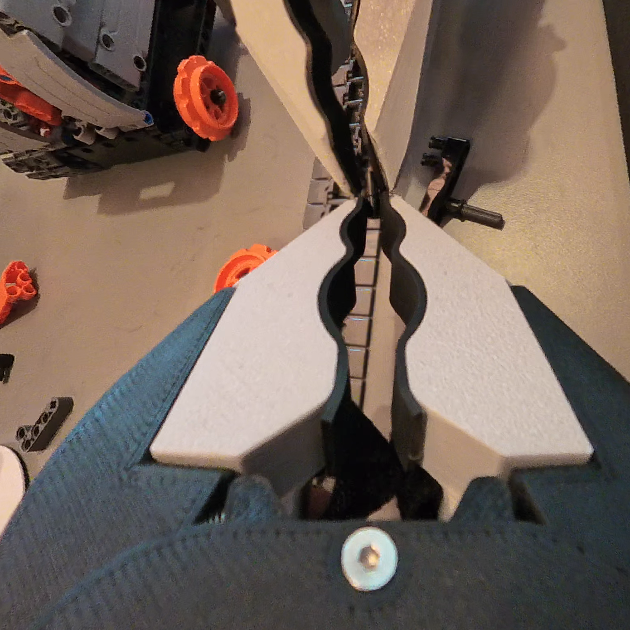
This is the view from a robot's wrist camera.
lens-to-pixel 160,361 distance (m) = 0.084
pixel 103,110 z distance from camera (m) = 0.193
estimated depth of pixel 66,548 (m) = 0.063
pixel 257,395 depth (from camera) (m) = 0.076
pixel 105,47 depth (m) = 0.192
